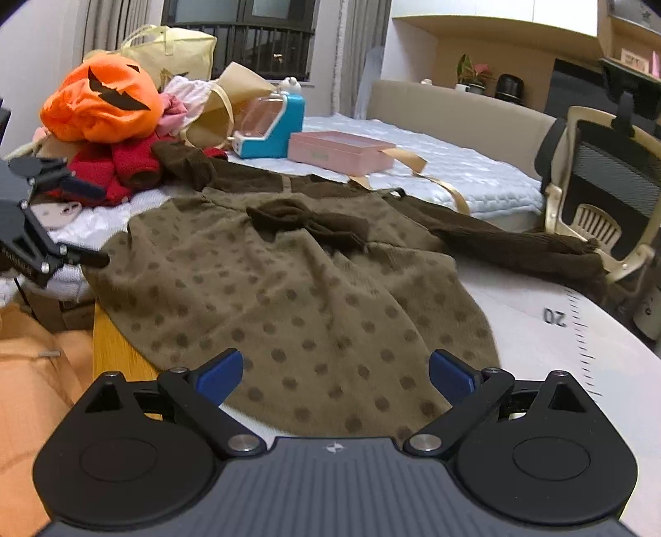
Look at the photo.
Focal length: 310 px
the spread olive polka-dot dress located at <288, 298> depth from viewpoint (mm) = 242
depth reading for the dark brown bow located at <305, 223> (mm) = 345
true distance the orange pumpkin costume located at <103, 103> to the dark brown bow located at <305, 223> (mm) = 469
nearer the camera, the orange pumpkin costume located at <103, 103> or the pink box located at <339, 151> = orange pumpkin costume
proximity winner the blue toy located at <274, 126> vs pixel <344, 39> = blue toy located at <274, 126>
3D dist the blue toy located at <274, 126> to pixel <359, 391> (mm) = 672
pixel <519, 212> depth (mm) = 838
